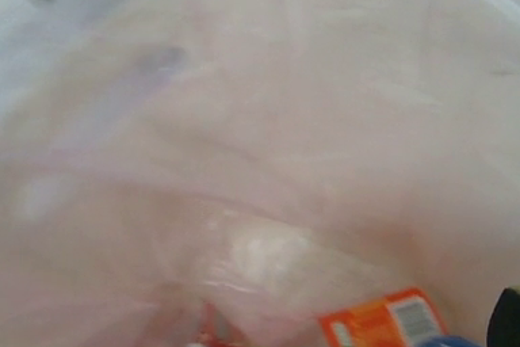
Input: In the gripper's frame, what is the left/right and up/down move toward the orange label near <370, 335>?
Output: The in-plane displacement from the gripper axis to the orange label near <370, 335> amounts to 0.093 m to the right and 0.209 m down.
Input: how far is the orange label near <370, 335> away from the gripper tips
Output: Straight-line range from the fingertips to the orange label near <370, 335>: 0.289 m.
